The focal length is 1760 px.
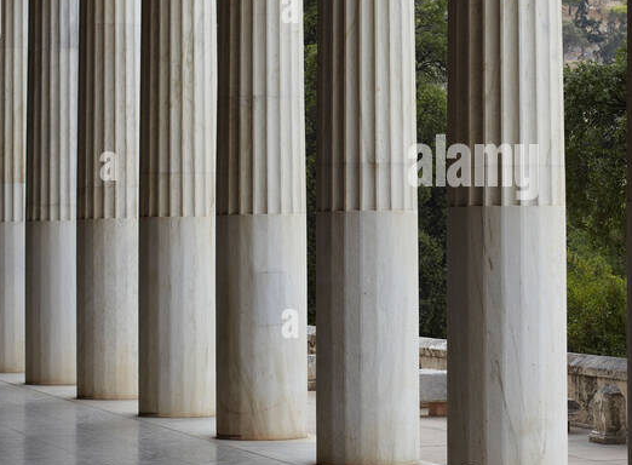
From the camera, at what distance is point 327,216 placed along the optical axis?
87.6ft

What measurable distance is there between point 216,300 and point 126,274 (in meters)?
6.27

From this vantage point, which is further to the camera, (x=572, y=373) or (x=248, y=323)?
(x=572, y=373)

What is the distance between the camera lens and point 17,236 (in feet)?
154

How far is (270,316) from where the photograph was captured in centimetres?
3040

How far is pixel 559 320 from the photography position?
22.7m

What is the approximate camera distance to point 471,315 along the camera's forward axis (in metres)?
22.8

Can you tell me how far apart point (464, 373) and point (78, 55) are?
1983 centimetres

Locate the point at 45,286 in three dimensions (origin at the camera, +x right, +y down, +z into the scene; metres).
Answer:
(-6.34, 1.27, 42.15)

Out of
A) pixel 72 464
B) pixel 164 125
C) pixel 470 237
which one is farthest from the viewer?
pixel 164 125

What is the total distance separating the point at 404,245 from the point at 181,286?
8.65 metres

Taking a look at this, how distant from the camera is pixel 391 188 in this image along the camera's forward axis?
26.4 metres

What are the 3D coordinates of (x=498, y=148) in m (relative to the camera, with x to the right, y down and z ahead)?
(2.34, -1.08, 22.56)

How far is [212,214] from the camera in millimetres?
34629

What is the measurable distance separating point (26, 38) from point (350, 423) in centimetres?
2440

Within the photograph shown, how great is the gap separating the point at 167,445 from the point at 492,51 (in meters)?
10.2

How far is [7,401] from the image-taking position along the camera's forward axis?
3794cm

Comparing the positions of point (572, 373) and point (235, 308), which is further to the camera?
point (572, 373)

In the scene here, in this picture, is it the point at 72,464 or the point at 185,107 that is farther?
the point at 185,107

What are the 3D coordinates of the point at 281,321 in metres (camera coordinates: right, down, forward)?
(-0.59, 1.53, 30.43)

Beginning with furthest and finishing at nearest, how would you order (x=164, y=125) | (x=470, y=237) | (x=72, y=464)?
(x=164, y=125) > (x=72, y=464) > (x=470, y=237)

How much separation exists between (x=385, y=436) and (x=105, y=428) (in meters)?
7.61

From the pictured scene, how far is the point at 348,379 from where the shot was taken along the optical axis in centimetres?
2645
